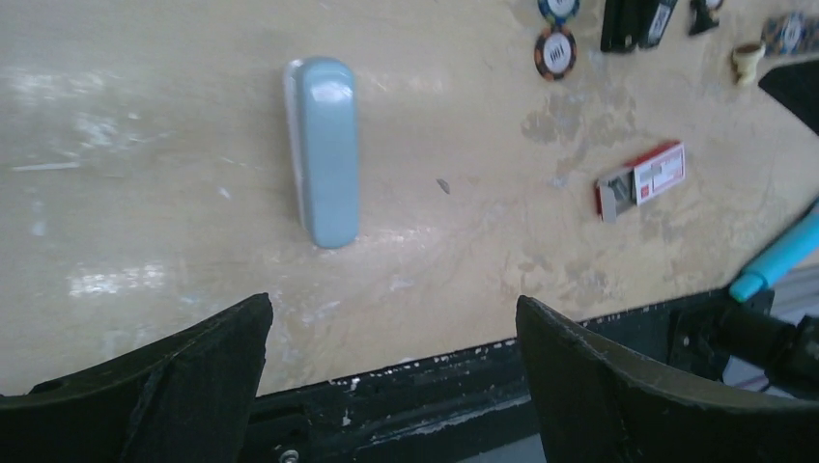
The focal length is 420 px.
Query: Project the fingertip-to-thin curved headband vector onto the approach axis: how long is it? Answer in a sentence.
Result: I can't find the thin curved headband in this picture.
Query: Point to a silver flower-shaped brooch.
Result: I can't tell, because I don't see any silver flower-shaped brooch.
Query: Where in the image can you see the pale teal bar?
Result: <324, 149>
